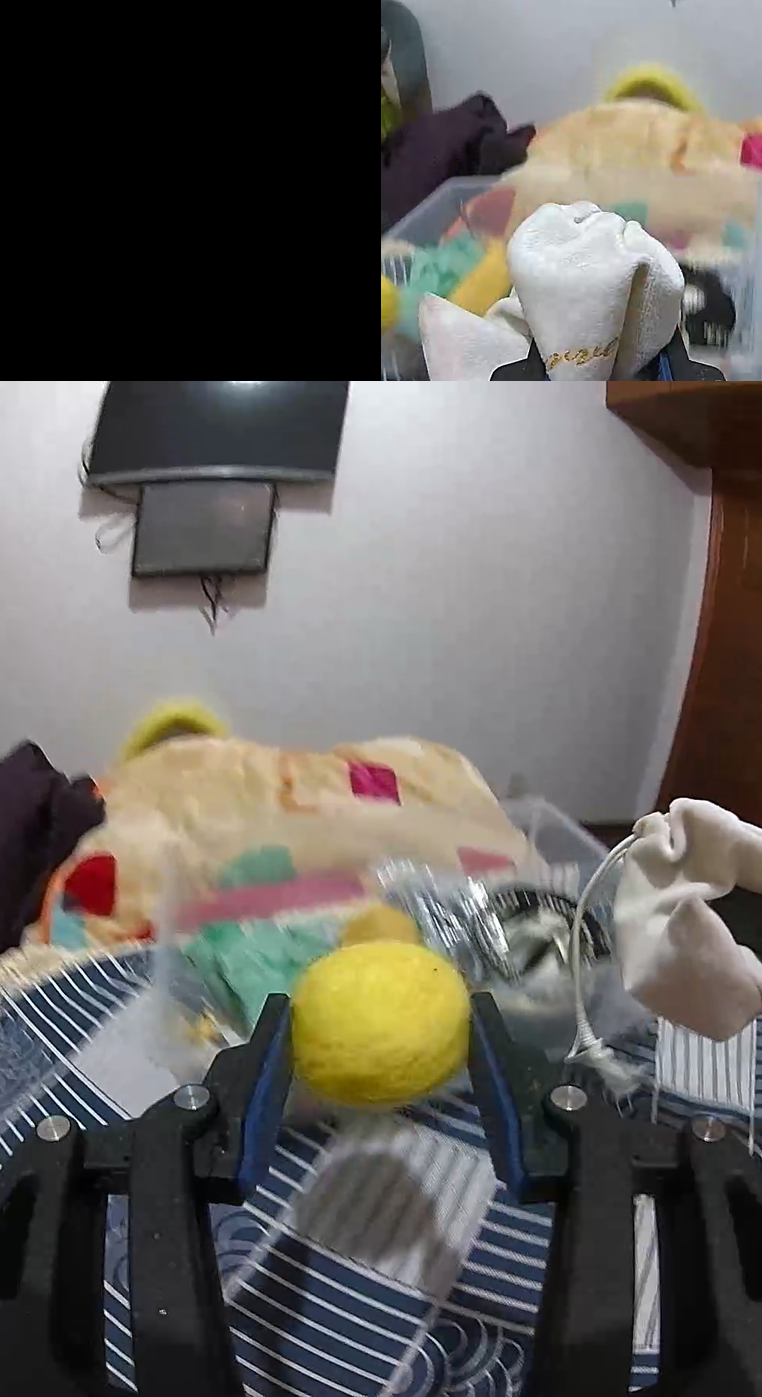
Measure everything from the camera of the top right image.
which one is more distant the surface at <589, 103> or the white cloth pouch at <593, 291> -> That would be the surface at <589, 103>.
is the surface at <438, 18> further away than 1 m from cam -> Yes.
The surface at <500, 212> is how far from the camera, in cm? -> Somewhere near 36.7 cm.
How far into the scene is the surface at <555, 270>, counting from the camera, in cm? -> 9.6 cm from the camera.
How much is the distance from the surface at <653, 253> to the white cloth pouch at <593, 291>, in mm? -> Roughly 18 mm.
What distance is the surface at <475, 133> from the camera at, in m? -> About 0.795 m from the camera.
